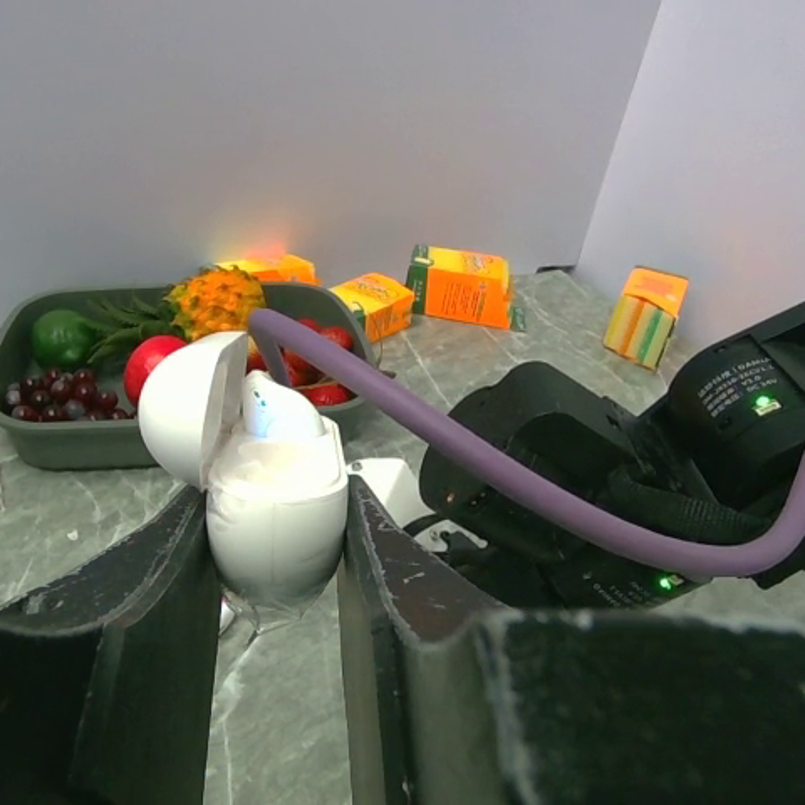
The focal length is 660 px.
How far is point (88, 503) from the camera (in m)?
0.541
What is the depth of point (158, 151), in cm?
69.1
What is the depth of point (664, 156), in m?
0.868
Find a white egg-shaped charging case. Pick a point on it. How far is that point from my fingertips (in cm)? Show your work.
Where the fingertips would meet: at (287, 485), depth ~ 14.9 cm
White egg-shaped charging case: at (235, 435), depth ~ 12.6 cm
Ahead = object depth - fingertip depth = 12.6 - 14.9 = -2.3 cm
Right of the fingertips ~ -0.9 cm
Down from the fingertips ~ -1.2 cm
Total distance = sqrt(ahead**2 + right**2 + down**2) = sqrt((-2.3)**2 + (-0.9)**2 + (-1.2)**2) = 2.7 cm
